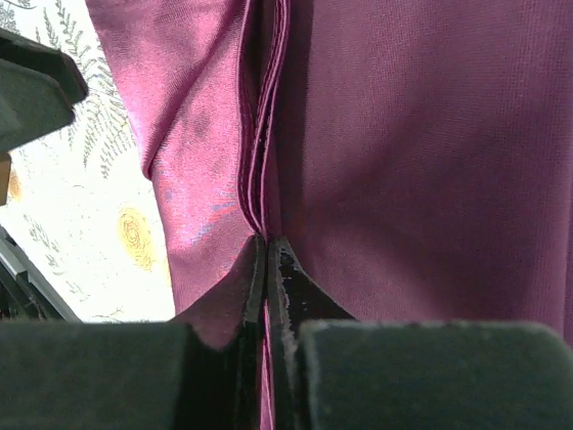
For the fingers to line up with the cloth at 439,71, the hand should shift 44 mm to the right.
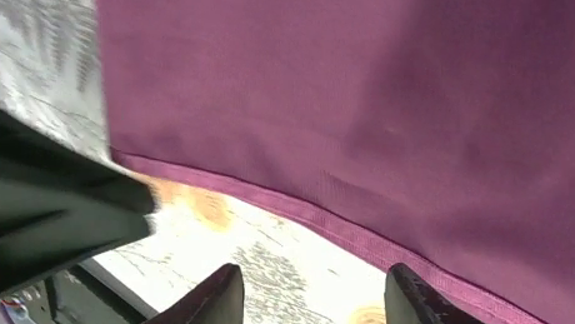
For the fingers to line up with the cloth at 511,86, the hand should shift 56 mm to the right.
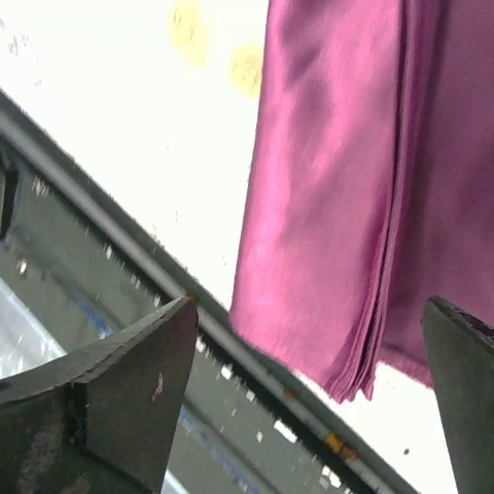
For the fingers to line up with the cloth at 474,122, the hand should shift 60 mm to the right.
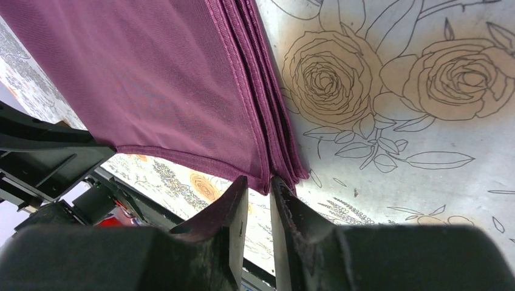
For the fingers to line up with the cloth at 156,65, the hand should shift 63 mm to the left.
